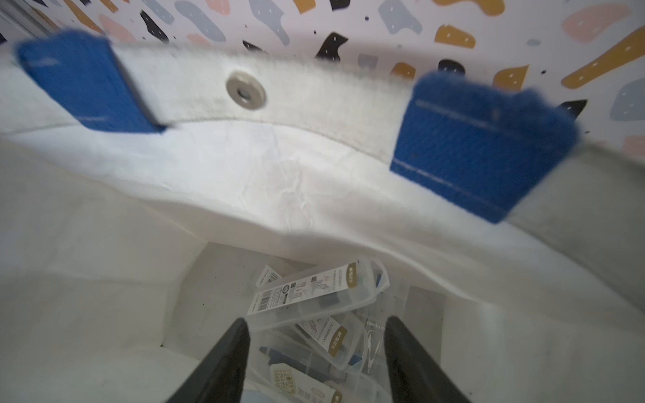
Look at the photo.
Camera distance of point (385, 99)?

2.7 in

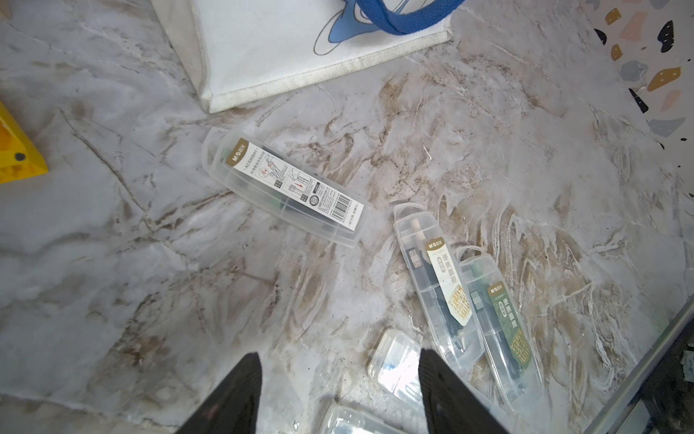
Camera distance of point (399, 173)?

9.8 in

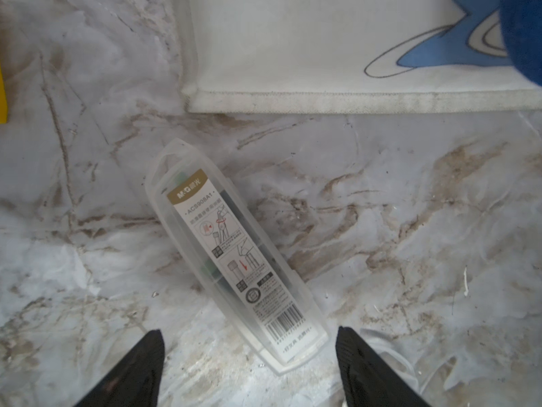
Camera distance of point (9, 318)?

4.8 in

